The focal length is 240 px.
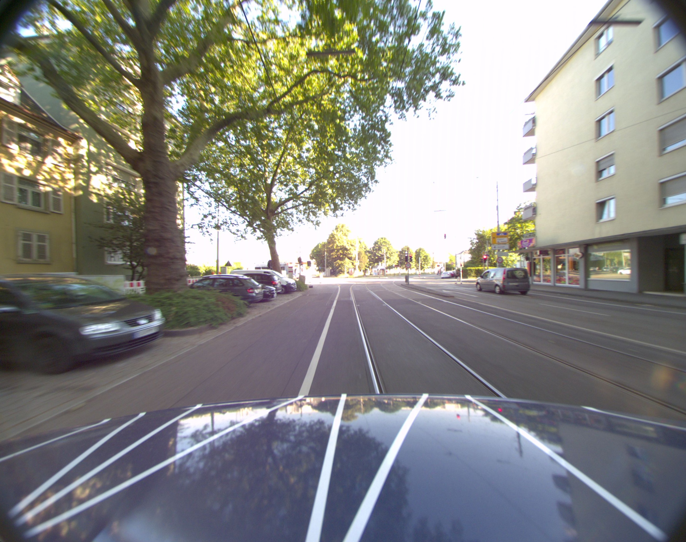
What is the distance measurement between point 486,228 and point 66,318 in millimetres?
52874

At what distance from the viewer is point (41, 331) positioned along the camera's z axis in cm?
386

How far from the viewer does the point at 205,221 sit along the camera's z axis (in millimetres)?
19188

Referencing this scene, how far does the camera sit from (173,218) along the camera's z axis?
308 inches

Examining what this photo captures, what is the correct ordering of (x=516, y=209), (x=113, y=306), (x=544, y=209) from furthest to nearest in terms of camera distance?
1. (x=516, y=209)
2. (x=544, y=209)
3. (x=113, y=306)

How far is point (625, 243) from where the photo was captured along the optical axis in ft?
45.0

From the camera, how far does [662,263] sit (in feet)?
44.2

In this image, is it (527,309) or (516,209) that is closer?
(527,309)

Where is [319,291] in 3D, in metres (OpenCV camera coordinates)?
(-2.23, 1.57, 21.73)

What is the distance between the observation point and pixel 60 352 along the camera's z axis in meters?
3.82

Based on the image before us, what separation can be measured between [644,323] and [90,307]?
15854 millimetres

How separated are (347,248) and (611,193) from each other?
5319 cm

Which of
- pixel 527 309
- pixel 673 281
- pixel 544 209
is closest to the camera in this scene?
pixel 527 309

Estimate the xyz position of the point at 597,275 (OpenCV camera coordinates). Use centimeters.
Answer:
(1765, 12, 1680)

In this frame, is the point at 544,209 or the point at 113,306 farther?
the point at 544,209

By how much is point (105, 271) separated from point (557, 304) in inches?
1123

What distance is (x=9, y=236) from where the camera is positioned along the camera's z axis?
40.8ft

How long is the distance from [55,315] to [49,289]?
2.43 feet

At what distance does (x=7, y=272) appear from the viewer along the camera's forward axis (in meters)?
12.3

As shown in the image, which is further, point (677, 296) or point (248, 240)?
point (248, 240)

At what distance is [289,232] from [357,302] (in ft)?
56.4

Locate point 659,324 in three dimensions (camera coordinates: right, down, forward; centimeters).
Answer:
(1067, 170, 815)

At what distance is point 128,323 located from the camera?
4.64 meters
